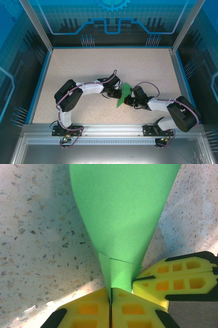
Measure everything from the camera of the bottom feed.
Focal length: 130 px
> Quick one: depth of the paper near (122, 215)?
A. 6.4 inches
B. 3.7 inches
B.
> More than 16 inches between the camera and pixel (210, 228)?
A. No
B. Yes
A.
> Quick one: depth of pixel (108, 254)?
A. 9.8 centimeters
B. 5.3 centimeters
A.
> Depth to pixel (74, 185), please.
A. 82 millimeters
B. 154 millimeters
A.
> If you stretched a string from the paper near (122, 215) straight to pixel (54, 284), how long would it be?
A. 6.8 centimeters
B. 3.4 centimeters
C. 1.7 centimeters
A.
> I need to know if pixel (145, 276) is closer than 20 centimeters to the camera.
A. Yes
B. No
A.
